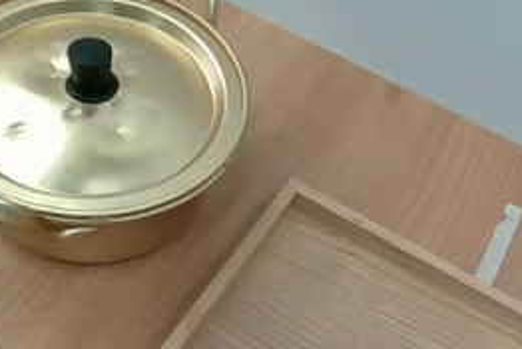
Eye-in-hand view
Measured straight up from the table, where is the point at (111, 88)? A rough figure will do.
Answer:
It's 8 cm up.
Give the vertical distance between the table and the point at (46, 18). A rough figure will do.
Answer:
Its height is 7 cm.
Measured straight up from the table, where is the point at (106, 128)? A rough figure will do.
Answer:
It's 8 cm up.
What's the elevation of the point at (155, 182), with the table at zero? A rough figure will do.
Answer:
Its height is 7 cm.
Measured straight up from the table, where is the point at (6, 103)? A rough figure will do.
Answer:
Its height is 7 cm.
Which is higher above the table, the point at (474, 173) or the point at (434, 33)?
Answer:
It's the point at (434, 33).
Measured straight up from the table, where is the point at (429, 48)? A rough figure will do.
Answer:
Its height is 4 cm.
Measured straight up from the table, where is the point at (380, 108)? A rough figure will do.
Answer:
It's 0 cm up.
